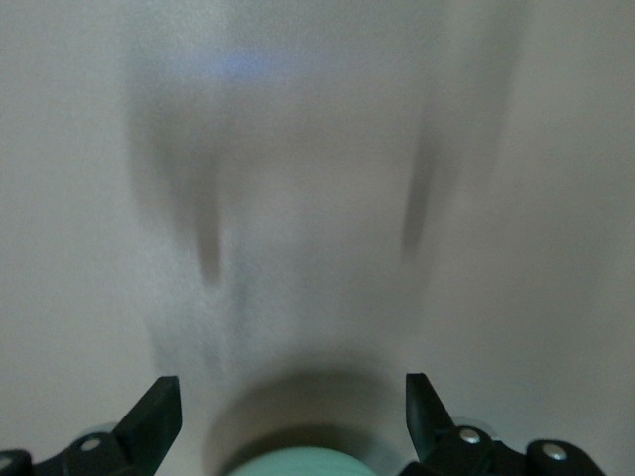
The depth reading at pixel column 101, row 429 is 20.1 cm.
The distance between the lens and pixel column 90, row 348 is 18.7 cm.
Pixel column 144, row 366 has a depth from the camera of 19.6 cm.
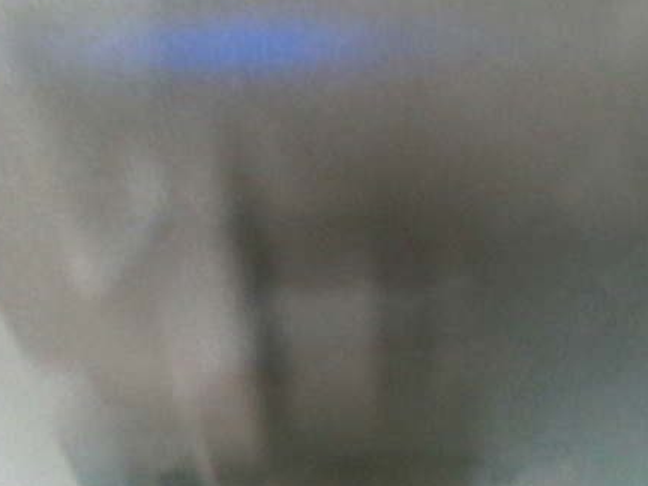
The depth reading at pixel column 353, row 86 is 11.2 cm.
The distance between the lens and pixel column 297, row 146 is 11.8 cm.
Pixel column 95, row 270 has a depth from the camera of 13.0 cm.
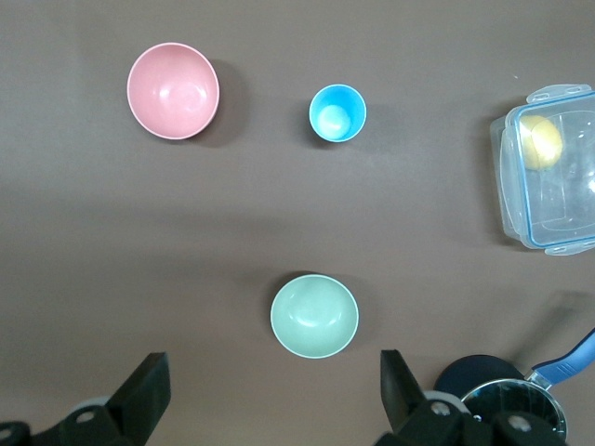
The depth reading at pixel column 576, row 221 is 52.2 cm.
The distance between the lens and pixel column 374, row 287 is 59.5 cm.
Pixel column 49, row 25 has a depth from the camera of 55.7 cm.
